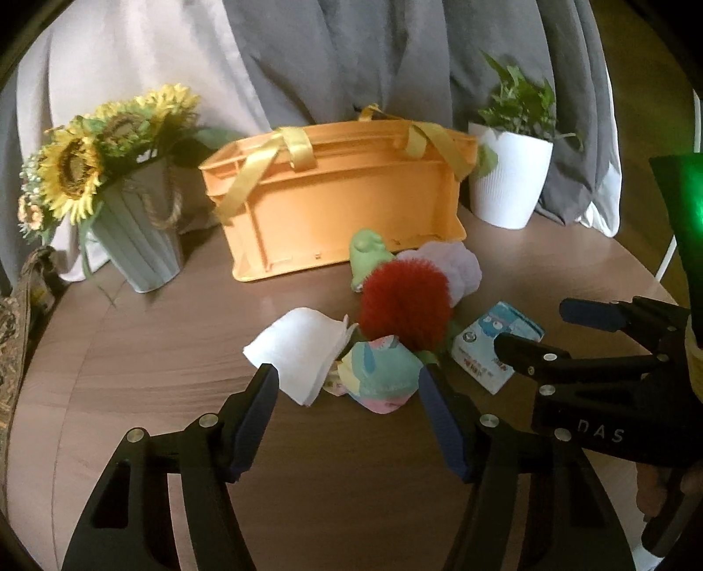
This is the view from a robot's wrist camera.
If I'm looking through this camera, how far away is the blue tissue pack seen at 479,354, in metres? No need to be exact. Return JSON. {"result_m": 0.18}
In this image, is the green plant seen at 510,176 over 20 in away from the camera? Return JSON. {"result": false}
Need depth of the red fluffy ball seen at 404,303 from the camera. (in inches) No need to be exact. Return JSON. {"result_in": 7}
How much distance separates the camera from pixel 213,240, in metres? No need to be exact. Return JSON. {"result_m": 0.39}
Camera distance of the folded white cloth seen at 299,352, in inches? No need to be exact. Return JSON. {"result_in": 9}
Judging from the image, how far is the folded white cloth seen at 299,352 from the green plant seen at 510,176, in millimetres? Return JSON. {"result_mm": 353}
